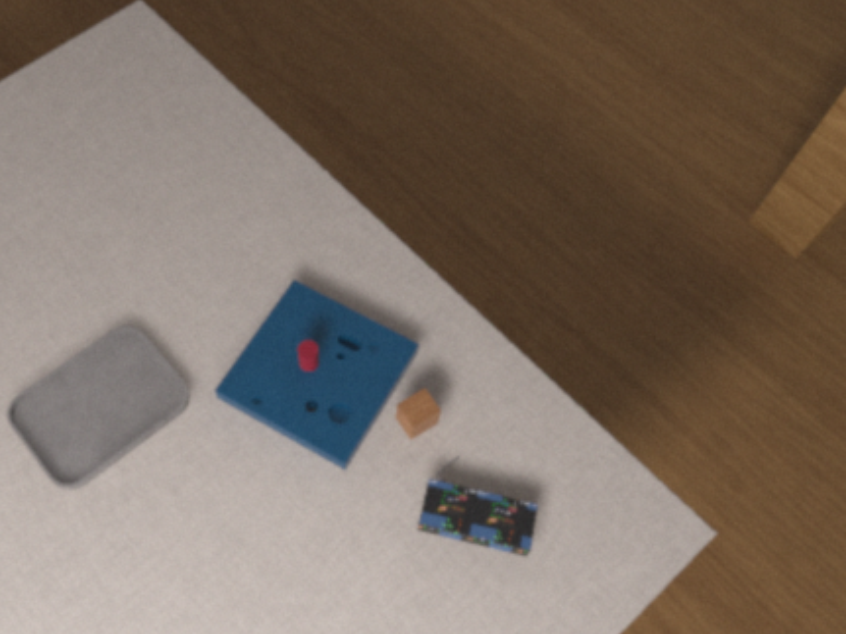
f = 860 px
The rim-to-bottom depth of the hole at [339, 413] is 1.2 cm.
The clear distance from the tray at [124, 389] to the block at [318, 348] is 3.8 cm.
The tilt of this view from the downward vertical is 29 degrees.
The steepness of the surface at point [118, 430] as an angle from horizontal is 0 degrees.
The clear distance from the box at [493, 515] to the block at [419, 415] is 6.6 cm.
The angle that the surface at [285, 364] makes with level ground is 0 degrees.
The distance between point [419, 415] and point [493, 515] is 15.8 cm.
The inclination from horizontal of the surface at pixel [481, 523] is 0 degrees.
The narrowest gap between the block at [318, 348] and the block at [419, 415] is 2.0 cm.
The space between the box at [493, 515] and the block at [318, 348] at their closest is 10.2 cm.
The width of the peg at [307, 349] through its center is 2.7 cm.
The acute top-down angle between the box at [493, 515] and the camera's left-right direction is 12 degrees.
